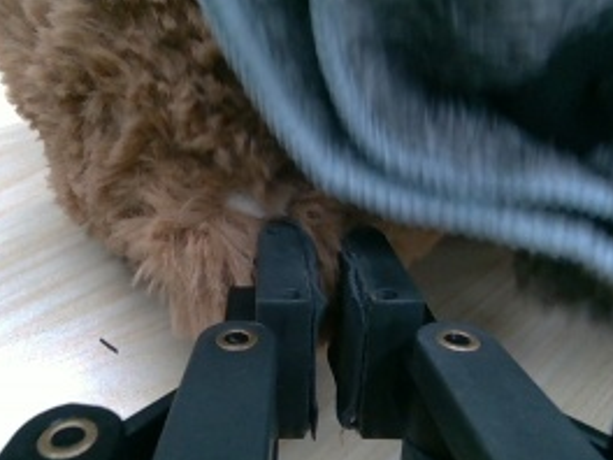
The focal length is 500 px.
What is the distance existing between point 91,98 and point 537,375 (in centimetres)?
14.2

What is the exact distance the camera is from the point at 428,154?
7.8 centimetres

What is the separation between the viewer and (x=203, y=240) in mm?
99

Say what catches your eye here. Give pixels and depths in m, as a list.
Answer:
- brown fur (131, 133): 0.099 m

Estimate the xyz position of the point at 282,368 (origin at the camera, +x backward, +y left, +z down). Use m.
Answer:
(-0.077, 0.004, 0.021)

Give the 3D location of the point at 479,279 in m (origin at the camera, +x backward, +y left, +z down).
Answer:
(-0.178, -0.059, 0.017)

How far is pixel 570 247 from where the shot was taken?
83mm

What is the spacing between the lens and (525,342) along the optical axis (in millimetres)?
161

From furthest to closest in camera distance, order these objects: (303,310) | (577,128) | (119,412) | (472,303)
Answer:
(472,303)
(119,412)
(577,128)
(303,310)

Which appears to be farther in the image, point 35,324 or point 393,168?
point 35,324

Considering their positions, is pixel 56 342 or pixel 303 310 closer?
pixel 303 310

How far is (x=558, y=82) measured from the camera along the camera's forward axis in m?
0.092

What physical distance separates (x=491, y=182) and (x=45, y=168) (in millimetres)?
164

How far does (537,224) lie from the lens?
0.266 feet

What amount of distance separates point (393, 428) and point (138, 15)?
0.280 feet

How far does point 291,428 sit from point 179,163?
2.18 inches

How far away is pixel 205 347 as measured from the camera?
0.068 metres

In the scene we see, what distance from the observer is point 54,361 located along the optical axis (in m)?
0.127
